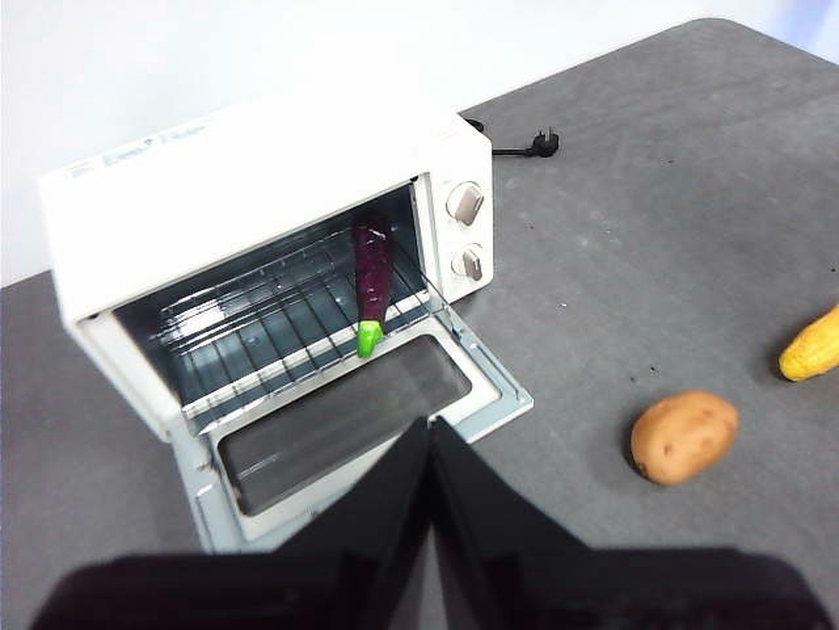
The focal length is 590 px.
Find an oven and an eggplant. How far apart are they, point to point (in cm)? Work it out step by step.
Oven: pixel (262, 184), depth ≈ 49.4 cm
Eggplant: pixel (371, 280), depth ≈ 53.9 cm
Offset across the image ≈ 11.5 cm
Depth offset = 53.9 − 49.4 = 4.5 cm
Distance = √(offset across the image² + depth offset²) = √(11.5² + 4.5²) = 12.3 cm
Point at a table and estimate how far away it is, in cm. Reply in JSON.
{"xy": [629, 263], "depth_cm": 67.8}
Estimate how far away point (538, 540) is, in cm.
8.0
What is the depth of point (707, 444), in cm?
47.4
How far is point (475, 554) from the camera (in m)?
0.077
